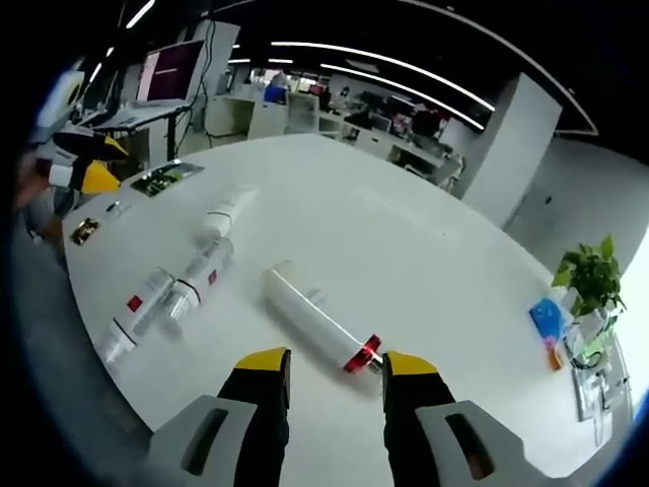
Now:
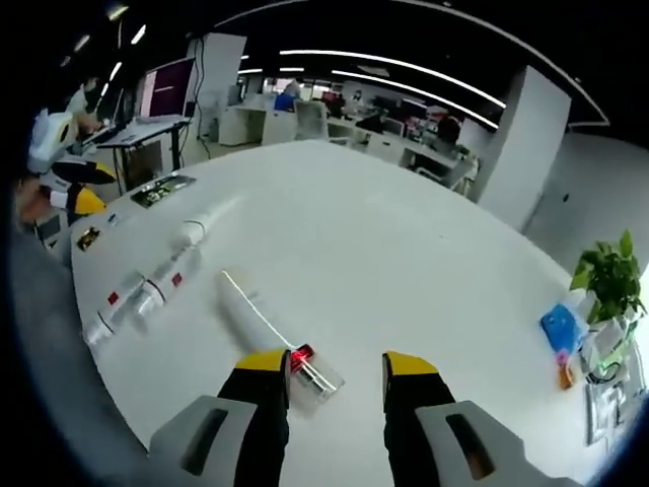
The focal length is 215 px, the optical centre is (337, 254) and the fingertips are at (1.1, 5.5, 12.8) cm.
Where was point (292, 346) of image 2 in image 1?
[357, 341]
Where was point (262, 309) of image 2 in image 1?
[323, 307]
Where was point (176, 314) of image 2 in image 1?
[215, 315]
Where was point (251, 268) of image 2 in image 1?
[295, 264]
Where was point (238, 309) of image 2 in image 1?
[294, 308]
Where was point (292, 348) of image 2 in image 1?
[359, 343]
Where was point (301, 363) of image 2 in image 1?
[372, 355]
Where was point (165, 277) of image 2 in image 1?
[200, 275]
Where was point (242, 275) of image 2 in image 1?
[289, 271]
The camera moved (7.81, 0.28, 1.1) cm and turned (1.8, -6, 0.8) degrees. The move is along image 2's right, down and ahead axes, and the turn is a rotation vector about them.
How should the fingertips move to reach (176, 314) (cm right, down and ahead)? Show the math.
Match in image 1: (215, 315)
Lens distortion: too large to triangulate
Depth ≈ 18.5 cm
Right of the camera ≈ -18.1 cm
Down from the camera ≈ 6.7 cm
From the fingertips = (right, down, depth) - fingertips = (-18.1, 6.7, 18.5) - (1.1, 5.5, 12.8) = (-19.2, 1.2, 5.7) cm
If I closed now, would that point be between the fingertips? no
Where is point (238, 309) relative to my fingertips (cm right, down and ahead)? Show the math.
Match in image 1: (294, 308)
Lens distortion: too large to triangulate
Depth ≈ 18.3 cm
Right of the camera ≈ -9.4 cm
Down from the camera ≈ 5.3 cm
From the fingertips = (right, down, depth) - fingertips = (-9.4, 5.3, 18.3) - (1.1, 5.5, 12.8) = (-10.5, -0.2, 5.5) cm
If I closed now, would that point be between the fingertips? no
